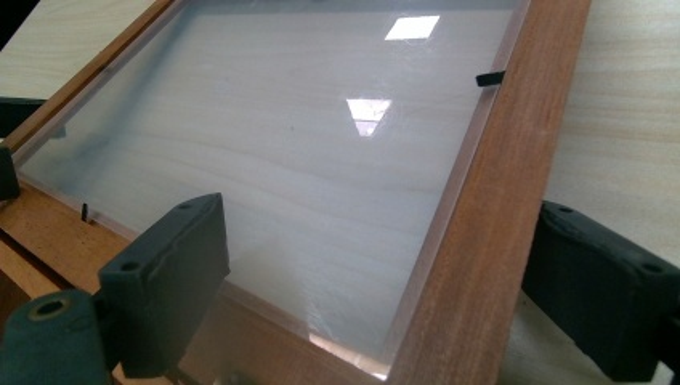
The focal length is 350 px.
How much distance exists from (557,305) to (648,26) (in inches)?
4.50

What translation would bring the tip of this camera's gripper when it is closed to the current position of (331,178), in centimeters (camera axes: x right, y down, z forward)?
(-1.2, -1.2, 3.7)

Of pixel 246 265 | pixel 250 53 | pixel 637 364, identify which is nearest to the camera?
pixel 637 364

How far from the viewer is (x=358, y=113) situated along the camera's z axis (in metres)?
0.158

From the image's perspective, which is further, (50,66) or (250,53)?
(50,66)

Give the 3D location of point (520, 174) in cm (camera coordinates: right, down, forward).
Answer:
(4.0, -0.4, 7.7)

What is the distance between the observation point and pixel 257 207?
15.9cm

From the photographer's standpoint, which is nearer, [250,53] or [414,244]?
[414,244]

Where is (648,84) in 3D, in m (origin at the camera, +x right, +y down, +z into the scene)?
(0.104, -0.036, 0.116)

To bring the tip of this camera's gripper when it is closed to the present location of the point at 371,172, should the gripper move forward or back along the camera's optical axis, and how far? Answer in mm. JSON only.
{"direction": "forward", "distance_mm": 31}

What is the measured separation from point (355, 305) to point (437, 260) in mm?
58

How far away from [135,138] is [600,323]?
24.1cm

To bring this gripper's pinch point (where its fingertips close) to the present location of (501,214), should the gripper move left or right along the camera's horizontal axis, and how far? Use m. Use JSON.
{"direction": "right", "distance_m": 0.026}

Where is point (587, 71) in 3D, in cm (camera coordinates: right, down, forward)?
(9.0, -4.4, 12.6)

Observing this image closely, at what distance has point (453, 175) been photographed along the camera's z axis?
0.414 ft

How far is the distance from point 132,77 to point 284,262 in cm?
20.0

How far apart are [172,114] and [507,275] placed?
0.208m

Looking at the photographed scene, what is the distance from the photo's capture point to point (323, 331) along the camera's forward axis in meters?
0.124

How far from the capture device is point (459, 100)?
14.1 cm

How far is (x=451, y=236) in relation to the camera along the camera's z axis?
0.250 feet

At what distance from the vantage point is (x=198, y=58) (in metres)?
0.226

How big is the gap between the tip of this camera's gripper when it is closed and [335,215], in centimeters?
3.1

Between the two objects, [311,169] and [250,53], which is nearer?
[311,169]

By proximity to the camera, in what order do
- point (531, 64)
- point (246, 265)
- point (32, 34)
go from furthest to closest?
1. point (32, 34)
2. point (246, 265)
3. point (531, 64)

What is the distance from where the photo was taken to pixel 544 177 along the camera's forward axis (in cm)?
7.5

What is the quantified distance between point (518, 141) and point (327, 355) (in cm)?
6.5

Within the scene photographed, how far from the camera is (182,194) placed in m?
0.181
